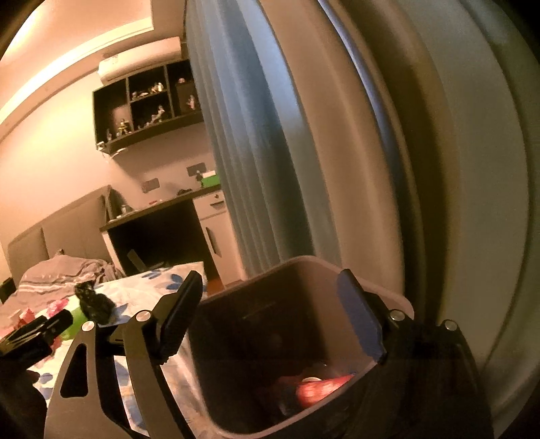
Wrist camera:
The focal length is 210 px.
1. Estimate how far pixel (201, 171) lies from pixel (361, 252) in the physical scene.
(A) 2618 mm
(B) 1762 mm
(B)
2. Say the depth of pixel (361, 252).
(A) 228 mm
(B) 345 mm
(B)
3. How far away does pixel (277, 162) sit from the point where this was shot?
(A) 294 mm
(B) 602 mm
(B)
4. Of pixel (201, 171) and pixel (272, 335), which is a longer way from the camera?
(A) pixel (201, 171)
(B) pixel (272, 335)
(A)
